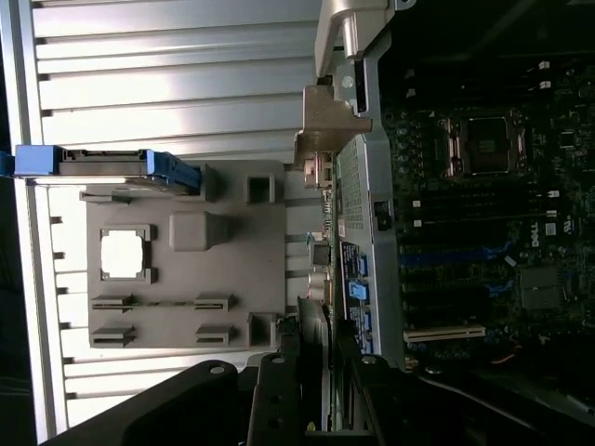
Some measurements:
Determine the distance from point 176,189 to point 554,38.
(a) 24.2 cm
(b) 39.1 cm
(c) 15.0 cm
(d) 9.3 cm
b
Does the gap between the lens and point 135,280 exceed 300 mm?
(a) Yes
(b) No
a
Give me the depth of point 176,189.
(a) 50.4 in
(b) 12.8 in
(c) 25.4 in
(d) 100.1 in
b
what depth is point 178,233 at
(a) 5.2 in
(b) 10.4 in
b
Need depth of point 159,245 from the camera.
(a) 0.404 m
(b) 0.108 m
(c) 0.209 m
a
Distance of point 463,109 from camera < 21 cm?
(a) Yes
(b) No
b
